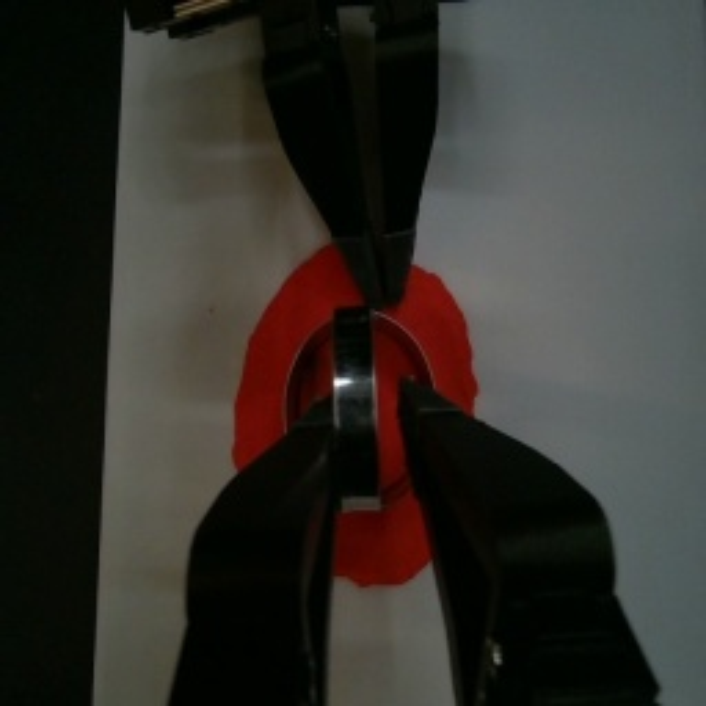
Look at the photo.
If I drew a straight line from pixel (610, 183) to pixel (530, 679), how long would it be in millimetres? Number only. 206
how far away is pixel (205, 59) from the camera in this shot
In millimetres, please. Number only. 234
Need depth of pixel (610, 183) from the camera. In millimetres, please. Number only. 214
What is the depth value of pixel (674, 652) in millimetres? Number only. 189
Depth comparison between pixel (97, 64) and pixel (354, 417): which is farther? pixel (97, 64)
How long would a straight line from pixel (354, 417) to pixel (97, 64) be in millimetres? Number only. 231
